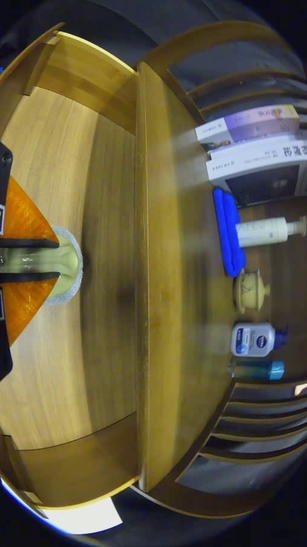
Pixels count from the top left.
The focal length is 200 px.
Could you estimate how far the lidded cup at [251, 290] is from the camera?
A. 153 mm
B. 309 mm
B. 309 mm
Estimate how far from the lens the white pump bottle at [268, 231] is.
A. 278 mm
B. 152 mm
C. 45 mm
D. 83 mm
A. 278 mm
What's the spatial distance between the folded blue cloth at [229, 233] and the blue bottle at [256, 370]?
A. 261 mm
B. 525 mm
A. 261 mm
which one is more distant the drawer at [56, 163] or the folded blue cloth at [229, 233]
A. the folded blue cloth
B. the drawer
A. the folded blue cloth
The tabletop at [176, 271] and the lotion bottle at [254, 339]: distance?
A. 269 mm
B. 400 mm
A. 269 mm
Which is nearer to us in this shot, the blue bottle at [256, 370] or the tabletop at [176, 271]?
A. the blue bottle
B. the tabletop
B. the tabletop
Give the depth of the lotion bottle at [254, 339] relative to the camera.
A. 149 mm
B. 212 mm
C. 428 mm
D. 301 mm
D. 301 mm
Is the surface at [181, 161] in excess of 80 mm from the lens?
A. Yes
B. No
A. Yes
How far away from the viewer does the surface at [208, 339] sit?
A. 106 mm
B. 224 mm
B. 224 mm
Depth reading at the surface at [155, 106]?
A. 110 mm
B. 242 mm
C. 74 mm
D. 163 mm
D. 163 mm
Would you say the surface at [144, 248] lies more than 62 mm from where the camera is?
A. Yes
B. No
A. Yes
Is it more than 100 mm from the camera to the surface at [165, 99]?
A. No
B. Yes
B. Yes
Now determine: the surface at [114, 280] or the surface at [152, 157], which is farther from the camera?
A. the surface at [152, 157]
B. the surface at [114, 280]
B. the surface at [114, 280]
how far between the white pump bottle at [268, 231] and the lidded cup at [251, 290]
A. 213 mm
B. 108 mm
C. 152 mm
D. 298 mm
B. 108 mm
